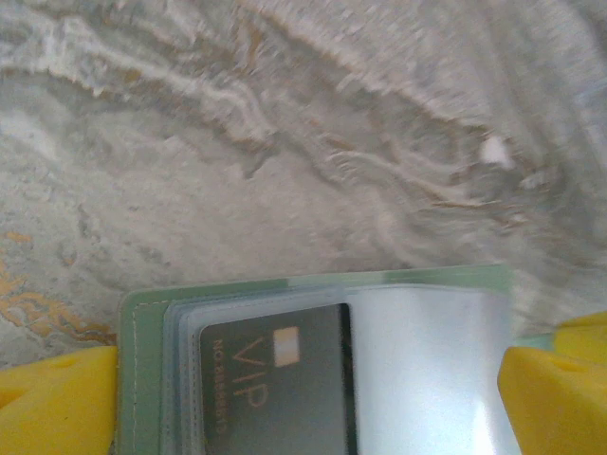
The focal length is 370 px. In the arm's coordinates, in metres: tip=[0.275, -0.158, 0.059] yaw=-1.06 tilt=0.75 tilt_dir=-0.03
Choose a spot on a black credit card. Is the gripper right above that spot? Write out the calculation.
Black credit card: at (276, 380)
Where the gripper would land: (288, 357)
Error right in the picture ≈ -0.003 m
Error up in the picture ≈ -0.006 m
Picture right, in the arm's axes = (cos(yaw), sin(yaw)) = (cos(-1.06), sin(-1.06)) = (0.489, -0.872)
Picture up, in the arm's axes = (-sin(yaw), cos(yaw)) = (0.872, 0.489)
Move = error right × picture right + error up × picture up = -0.003 × (0.489, -0.872) + (-0.006) × (0.872, 0.489) = (-0.007, 0.000) m
Target = tip + move = (0.275, -0.158) + (-0.007, 0.000) = (0.268, -0.158) m
Distance to move = √((-0.007)² + 0.000²) = 0.007 m
Lined up (within 0.02 m)? 0.007 < 0.02, so yes
